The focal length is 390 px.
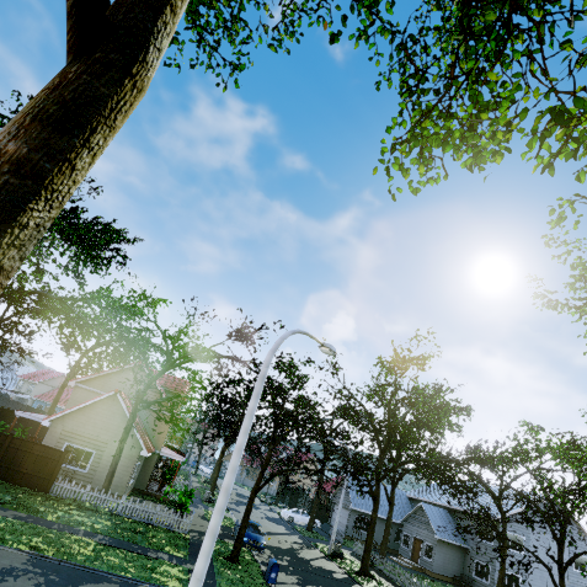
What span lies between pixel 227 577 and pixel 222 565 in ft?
5.90

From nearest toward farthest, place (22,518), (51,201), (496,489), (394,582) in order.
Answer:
(51,201)
(22,518)
(394,582)
(496,489)

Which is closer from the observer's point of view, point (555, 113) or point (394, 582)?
point (555, 113)

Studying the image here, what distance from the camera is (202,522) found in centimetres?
2634

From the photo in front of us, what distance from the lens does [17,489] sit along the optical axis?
1941 centimetres

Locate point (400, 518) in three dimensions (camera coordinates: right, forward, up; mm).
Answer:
(11754, 41722, -25075)

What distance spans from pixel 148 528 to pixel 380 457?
17151mm

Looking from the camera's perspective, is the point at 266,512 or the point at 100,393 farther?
the point at 266,512

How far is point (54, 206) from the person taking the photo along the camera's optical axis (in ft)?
15.2

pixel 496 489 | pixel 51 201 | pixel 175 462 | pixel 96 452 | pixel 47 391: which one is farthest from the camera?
pixel 47 391

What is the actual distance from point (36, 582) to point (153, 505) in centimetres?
1678

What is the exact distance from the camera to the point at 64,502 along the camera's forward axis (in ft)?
63.6

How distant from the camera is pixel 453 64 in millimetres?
10334

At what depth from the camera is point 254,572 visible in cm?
1817

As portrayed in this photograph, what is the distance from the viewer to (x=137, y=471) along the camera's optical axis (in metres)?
27.2

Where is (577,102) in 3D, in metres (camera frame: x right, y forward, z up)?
(3.48, 5.18, 2.30)

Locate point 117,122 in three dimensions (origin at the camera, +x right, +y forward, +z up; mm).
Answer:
(-2290, 5253, 2172)

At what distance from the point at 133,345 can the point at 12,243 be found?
70.2 ft

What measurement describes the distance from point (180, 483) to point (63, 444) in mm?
18048

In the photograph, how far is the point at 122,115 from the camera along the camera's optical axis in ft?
17.4

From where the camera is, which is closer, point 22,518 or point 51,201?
point 51,201

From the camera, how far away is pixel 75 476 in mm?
23866

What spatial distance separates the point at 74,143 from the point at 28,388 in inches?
3496
